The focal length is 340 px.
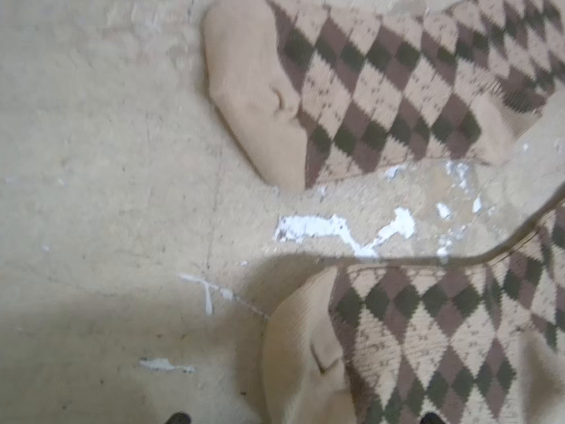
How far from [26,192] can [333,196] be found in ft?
0.342

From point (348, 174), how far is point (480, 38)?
140 millimetres

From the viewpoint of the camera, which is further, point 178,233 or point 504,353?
point 504,353

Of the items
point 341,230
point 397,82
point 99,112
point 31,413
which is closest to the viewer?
point 31,413

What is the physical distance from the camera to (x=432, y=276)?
0.478ft

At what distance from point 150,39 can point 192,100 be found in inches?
0.94

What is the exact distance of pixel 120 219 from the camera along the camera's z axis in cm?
11.4

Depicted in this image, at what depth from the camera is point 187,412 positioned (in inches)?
4.24

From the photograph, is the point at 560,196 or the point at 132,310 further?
the point at 560,196

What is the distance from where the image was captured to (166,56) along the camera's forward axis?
133 mm

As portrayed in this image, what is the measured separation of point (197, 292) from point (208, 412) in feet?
0.121

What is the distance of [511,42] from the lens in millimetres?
223

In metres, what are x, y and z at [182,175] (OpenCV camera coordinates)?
(-0.035, -0.011, 0.125)

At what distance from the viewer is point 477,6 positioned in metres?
0.217

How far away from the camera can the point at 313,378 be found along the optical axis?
11.5 cm

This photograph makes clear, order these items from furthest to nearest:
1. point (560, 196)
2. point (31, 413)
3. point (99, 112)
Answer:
point (560, 196) > point (99, 112) > point (31, 413)

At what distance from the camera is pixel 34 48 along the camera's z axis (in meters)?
0.117

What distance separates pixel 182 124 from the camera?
0.423ft

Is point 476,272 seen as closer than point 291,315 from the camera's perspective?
No

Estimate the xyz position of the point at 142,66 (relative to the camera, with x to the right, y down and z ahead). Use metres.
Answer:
(-0.049, -0.047, 0.129)

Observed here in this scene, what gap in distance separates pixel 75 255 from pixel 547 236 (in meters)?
0.232

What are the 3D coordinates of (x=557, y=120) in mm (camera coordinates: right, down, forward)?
(191, -59, 227)

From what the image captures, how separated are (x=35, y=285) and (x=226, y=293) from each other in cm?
5.4
